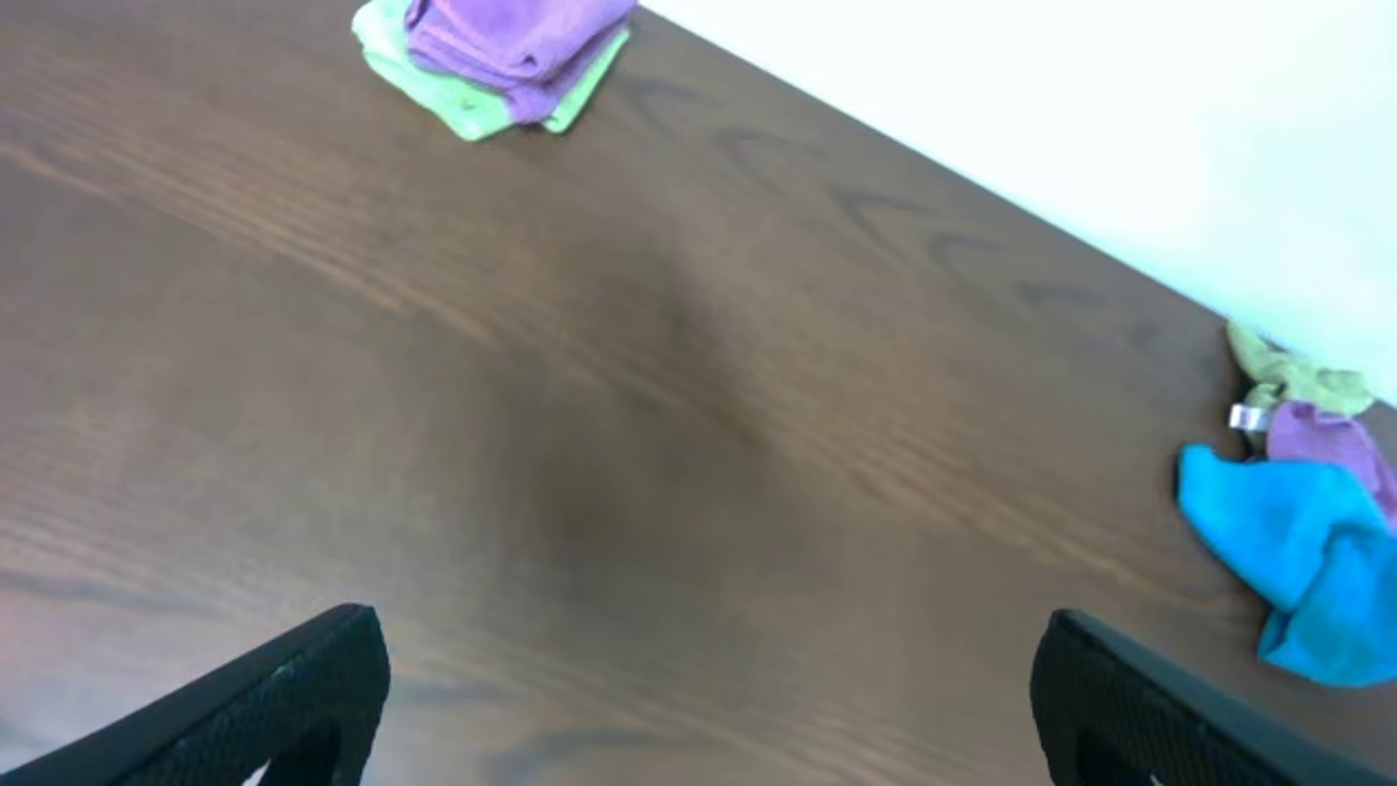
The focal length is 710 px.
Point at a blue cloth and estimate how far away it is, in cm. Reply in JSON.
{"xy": [1288, 520], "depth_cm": 60.8}
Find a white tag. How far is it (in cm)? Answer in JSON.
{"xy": [1249, 418], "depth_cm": 67.7}
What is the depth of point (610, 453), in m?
0.43
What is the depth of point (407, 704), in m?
0.34
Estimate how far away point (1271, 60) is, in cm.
55.4
